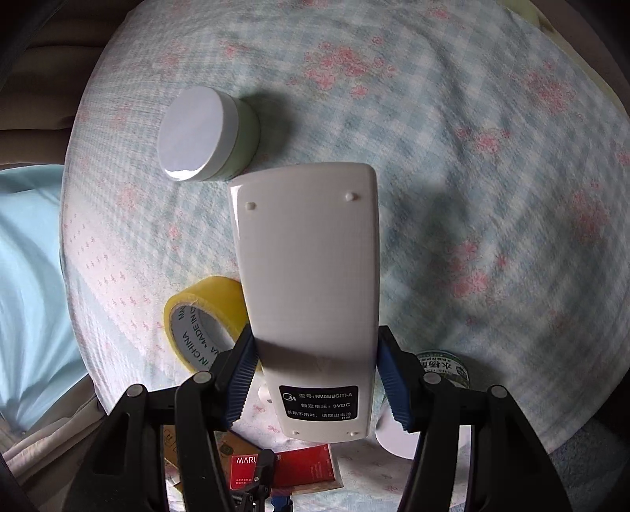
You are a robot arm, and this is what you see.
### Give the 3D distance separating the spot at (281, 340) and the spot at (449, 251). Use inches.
4.2 in

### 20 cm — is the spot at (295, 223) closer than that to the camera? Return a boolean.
true

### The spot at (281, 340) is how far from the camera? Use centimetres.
10.5 cm

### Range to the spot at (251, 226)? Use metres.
0.092 m

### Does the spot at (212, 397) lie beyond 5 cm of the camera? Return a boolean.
true

